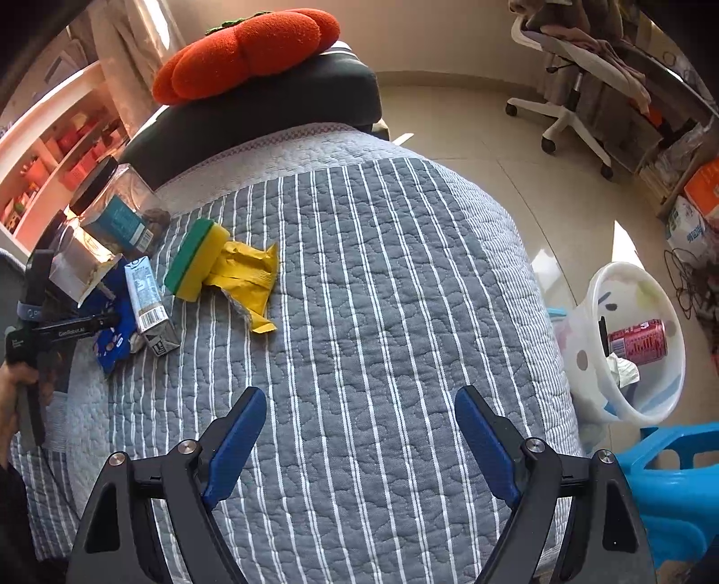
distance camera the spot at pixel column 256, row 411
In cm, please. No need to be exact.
~10 cm
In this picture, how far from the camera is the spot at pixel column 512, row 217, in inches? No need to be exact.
~27 in
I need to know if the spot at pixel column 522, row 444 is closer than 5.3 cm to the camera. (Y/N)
N
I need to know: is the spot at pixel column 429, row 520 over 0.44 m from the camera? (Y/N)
N
